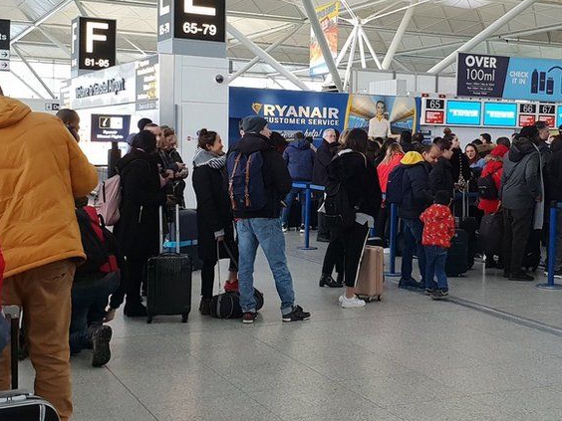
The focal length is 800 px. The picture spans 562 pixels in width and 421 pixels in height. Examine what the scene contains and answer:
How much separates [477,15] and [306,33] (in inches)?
340

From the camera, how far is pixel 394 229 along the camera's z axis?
9.38m

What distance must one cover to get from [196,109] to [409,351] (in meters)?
7.82

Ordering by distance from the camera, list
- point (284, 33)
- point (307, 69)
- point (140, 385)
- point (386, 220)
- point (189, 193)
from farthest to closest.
point (307, 69) > point (284, 33) > point (189, 193) > point (386, 220) > point (140, 385)

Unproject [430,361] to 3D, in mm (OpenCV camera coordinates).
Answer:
(1020, 1030, 5408)

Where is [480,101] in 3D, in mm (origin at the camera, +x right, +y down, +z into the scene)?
(4359, -2391, 17283)

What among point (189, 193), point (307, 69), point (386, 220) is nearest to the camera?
point (386, 220)

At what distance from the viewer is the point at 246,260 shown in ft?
20.9

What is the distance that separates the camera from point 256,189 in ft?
20.2

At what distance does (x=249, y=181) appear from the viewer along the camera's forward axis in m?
6.16

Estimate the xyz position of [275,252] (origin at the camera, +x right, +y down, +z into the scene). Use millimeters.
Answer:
(-43, 331, 6302)

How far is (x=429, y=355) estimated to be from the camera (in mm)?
5568

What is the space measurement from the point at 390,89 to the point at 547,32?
17884 millimetres

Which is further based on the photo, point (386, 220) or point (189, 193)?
point (189, 193)

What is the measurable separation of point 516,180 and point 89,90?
33.2ft

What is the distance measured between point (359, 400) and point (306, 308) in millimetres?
2628

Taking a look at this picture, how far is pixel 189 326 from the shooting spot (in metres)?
6.31

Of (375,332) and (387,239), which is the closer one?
(375,332)

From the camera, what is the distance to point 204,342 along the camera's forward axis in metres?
5.80

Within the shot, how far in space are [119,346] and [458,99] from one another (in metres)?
13.0

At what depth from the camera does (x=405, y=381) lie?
4927 millimetres

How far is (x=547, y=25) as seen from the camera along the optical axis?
95.6 feet
